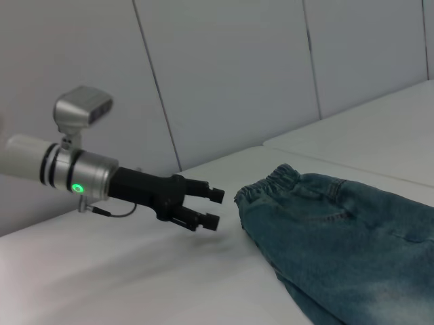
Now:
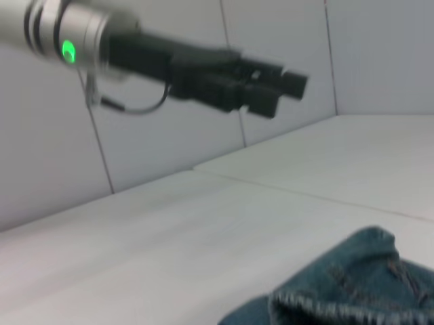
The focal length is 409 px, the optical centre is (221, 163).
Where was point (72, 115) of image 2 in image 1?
[140, 92]
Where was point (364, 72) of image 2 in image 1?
out of view
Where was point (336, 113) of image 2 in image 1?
[427, 77]
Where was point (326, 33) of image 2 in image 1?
out of view
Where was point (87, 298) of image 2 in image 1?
[149, 291]
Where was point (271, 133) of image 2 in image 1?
[350, 102]
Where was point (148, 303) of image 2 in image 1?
[210, 305]
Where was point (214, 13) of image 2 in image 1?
out of view
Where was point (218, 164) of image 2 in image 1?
[289, 139]
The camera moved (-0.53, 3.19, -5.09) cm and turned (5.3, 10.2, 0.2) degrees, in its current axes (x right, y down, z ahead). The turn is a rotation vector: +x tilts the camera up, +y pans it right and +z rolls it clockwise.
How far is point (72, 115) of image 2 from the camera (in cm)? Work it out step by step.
Same point in image 1: (140, 92)
Lens distortion: small
With the camera's turn undone = (140, 92) rotated by (-5.3, -10.2, -0.2) degrees = (62, 128)
Shift in y = 128 - 115 = 13 px
Pixels from centre = 128 - 163 = -35 px
Depth = (focal length × move down - pixels from centre × move ahead) / shift = (409 × 3.19 - (-35) × (-5.09)) / 13 = (1304.71 - 178.15) / 13 = 1126.56 / 13 = 86.7 cm
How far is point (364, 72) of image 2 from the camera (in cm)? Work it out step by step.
Same point in image 1: out of view, so can't triangulate
Estimated depth ≈ 126.3 cm
